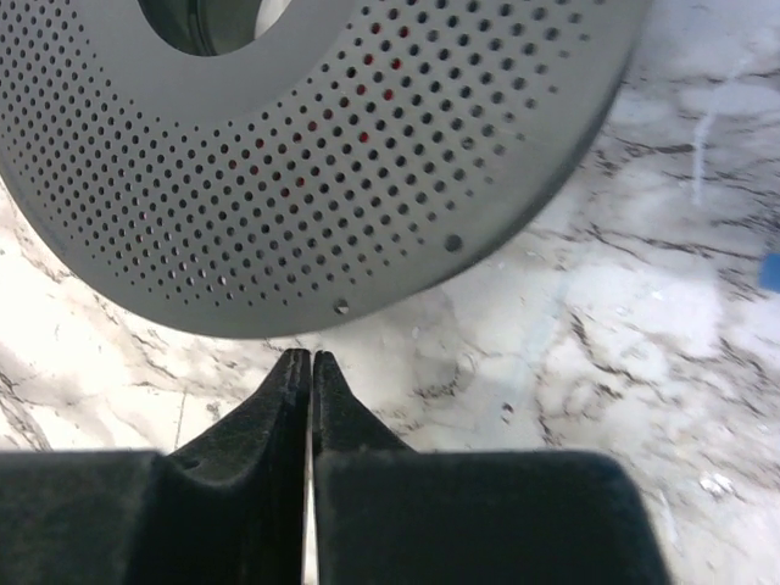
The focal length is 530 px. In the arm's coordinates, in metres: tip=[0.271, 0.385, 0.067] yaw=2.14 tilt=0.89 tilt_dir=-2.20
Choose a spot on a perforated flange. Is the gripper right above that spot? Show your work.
Perforated flange: at (261, 185)
Where the gripper would land: (372, 339)
Gap right in the image ≈ -0.004 m
Gap up in the image ≈ 0.048 m
Image right, in the arm's axes = (cos(yaw), sin(yaw)) = (cos(2.14), sin(2.14)) = (-0.539, 0.842)
Image up, in the arm's axes = (-sin(yaw), cos(yaw)) = (-0.842, -0.539)
Move = gap right × image right + gap up × image up = -0.004 × (-0.539, 0.842) + 0.048 × (-0.842, -0.539) = (-0.038, -0.029) m
Goal = tip + move = (0.271, 0.385) + (-0.038, -0.029) = (0.233, 0.356) m
Length of the move = √((-0.038)² + (-0.029)²) = 0.048 m
Lined up (within 0.02 m)? 0.048 ≥ 0.02, so no
